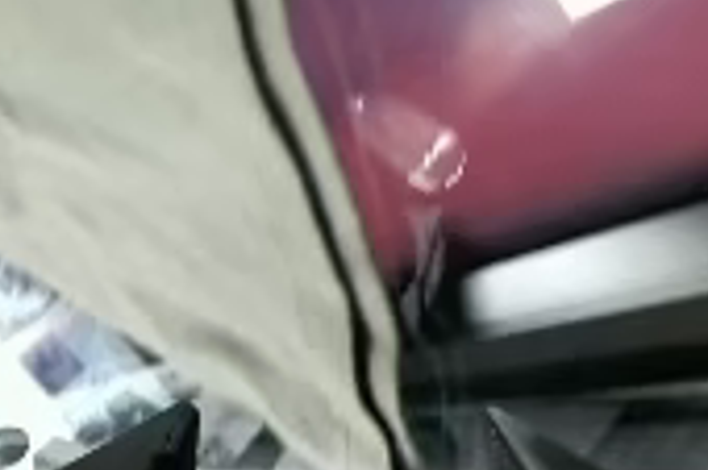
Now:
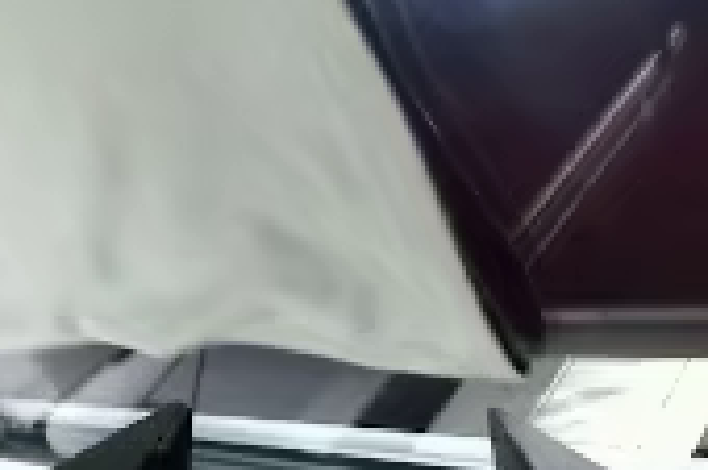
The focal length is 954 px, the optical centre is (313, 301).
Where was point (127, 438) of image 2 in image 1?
on the gripper
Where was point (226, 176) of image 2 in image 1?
out of view
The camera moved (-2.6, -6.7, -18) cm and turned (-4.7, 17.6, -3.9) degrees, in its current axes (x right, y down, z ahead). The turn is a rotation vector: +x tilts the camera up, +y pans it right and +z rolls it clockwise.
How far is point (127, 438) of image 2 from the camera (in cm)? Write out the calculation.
In image 1: it moves with the camera, so can't triangulate
Depth ≈ 14.7 cm
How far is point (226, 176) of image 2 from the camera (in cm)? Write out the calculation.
In image 1: out of view, so can't triangulate
Depth ≈ 26.9 cm
